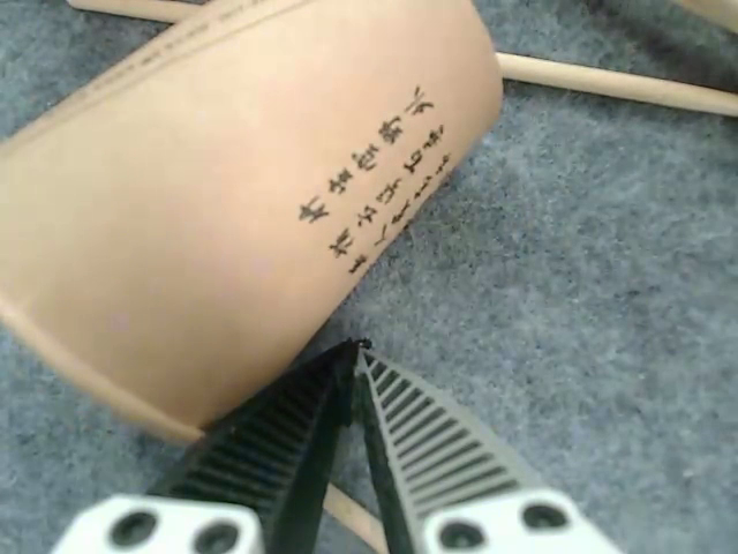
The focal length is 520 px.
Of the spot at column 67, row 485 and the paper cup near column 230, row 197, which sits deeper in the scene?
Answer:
spot at column 67, row 485
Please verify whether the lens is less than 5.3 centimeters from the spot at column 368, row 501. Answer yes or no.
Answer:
no
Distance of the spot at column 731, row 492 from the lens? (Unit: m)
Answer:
0.120
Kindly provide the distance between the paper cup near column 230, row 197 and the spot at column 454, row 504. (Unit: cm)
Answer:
5.6
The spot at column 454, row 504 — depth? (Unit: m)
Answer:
0.075
